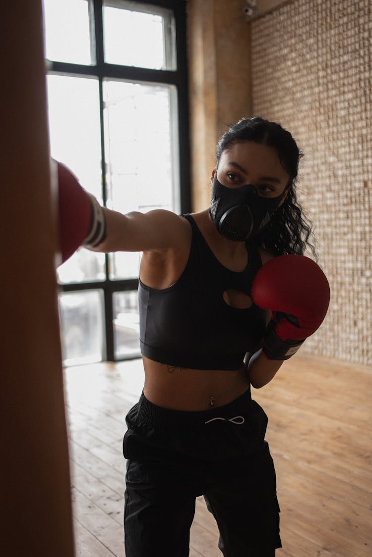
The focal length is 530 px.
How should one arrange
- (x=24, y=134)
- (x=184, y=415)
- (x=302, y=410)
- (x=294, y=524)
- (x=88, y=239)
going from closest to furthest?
(x=24, y=134) < (x=88, y=239) < (x=184, y=415) < (x=294, y=524) < (x=302, y=410)

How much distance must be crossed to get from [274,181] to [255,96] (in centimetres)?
382

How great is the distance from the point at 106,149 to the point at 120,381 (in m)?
1.94

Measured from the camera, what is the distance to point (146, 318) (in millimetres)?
1144

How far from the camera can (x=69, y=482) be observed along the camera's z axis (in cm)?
40

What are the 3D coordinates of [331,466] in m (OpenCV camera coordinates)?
(0.64, 0.82, 2.31)

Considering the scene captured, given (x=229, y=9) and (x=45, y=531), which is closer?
(x=45, y=531)

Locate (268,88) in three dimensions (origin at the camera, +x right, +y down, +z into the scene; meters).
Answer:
(0.71, -1.64, 4.56)

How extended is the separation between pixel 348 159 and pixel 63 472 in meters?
3.82

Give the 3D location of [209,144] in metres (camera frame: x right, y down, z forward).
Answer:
(0.21, -1.17, 4.62)

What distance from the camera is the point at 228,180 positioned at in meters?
1.21

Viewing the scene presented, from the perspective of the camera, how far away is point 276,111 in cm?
448

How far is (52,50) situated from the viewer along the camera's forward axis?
4.07m

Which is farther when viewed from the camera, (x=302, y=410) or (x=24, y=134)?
(x=302, y=410)

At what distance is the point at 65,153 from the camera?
421 centimetres

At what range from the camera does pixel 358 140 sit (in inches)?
148

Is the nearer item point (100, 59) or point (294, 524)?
point (294, 524)

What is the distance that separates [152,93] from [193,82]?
1.26ft

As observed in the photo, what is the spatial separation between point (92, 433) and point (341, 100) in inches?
113

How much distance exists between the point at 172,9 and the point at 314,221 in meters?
2.28

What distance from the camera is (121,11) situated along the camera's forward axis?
4.41m

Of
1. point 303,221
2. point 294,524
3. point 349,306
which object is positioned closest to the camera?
point 303,221

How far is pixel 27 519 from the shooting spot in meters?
0.39
